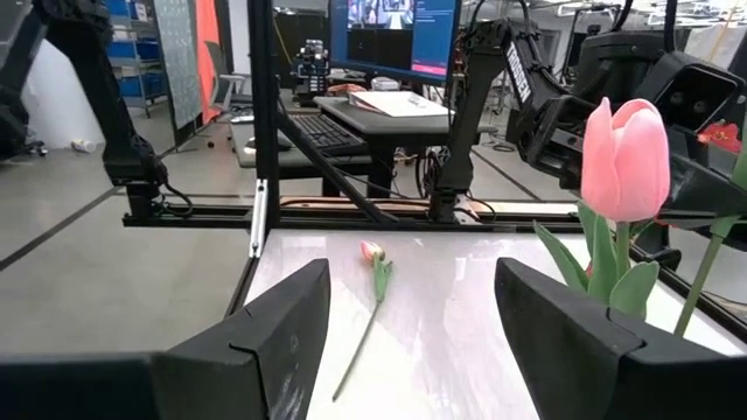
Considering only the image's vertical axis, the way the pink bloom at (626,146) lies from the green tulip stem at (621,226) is up.
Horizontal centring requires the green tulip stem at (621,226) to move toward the left.
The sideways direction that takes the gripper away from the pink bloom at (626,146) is left.
